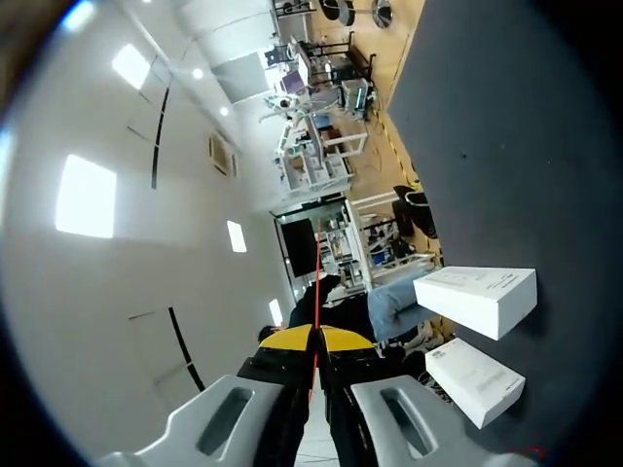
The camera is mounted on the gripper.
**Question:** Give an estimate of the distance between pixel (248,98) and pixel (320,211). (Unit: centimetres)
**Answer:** about 411.0 cm

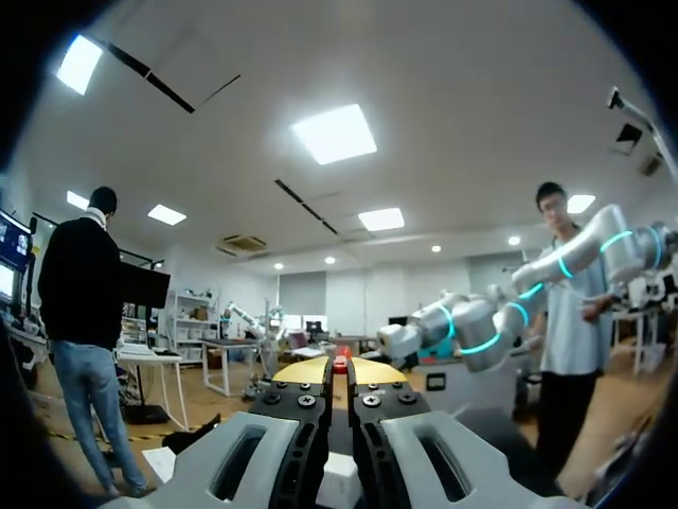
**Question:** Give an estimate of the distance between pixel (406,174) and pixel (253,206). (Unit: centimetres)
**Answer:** about 201.8 cm

